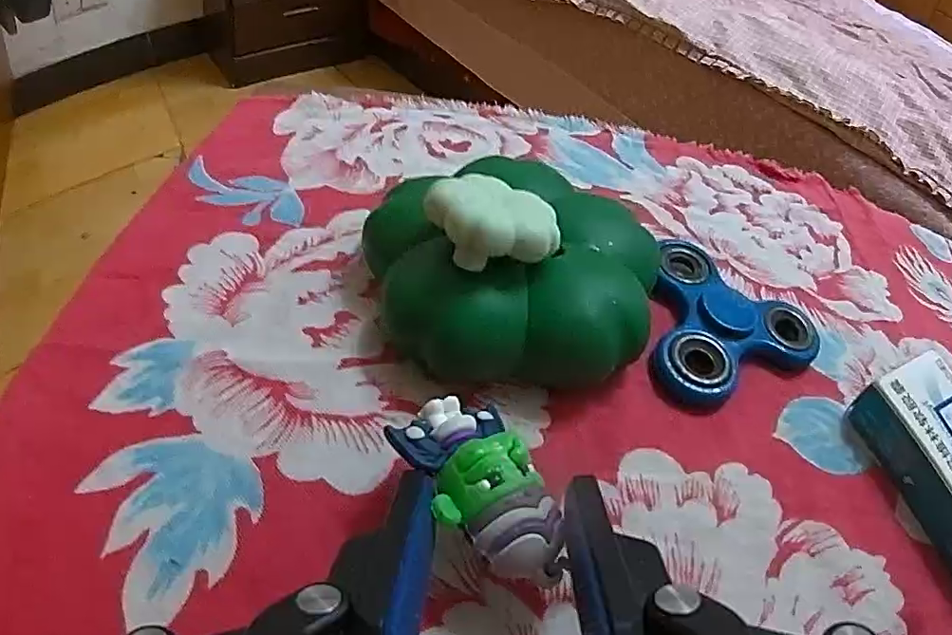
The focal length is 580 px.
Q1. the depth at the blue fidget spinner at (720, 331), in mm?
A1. Approx. 186 millimeters

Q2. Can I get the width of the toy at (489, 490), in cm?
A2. Approx. 2.2 centimeters

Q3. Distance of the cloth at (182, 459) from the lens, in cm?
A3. Approx. 13.6 centimeters

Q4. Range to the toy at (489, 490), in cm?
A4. Approx. 11.6 centimeters

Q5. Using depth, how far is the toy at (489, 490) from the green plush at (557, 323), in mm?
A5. Approx. 55 millimeters

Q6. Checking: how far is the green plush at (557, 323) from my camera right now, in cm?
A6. Approx. 15.5 centimeters

